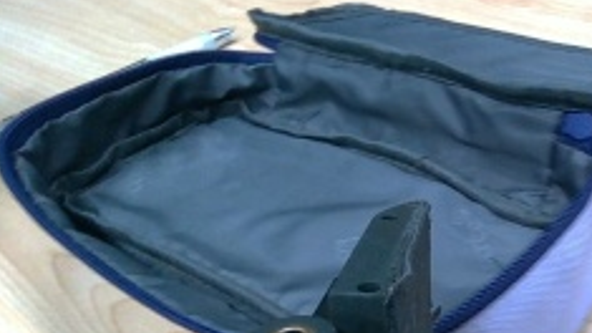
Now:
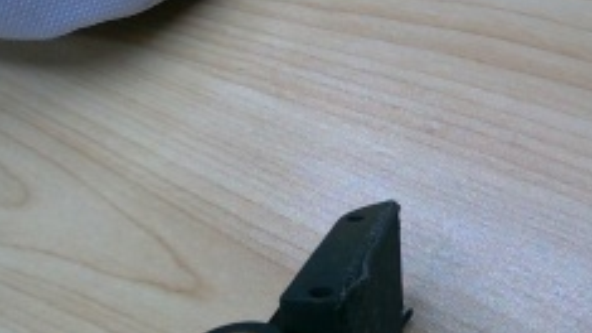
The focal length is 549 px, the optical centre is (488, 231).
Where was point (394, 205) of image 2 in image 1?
on the gripper
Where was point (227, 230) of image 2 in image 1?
out of view
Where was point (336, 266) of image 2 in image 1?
on the gripper
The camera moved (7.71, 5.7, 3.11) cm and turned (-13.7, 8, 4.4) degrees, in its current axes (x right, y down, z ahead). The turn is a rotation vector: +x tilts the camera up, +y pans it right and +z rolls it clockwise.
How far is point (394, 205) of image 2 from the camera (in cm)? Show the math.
Match in image 1: it moves with the camera, so can't triangulate
Estimated depth: about 9.3 cm
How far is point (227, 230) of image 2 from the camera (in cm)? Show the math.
Match in image 1: out of view, so can't triangulate
Estimated depth: about 11.6 cm
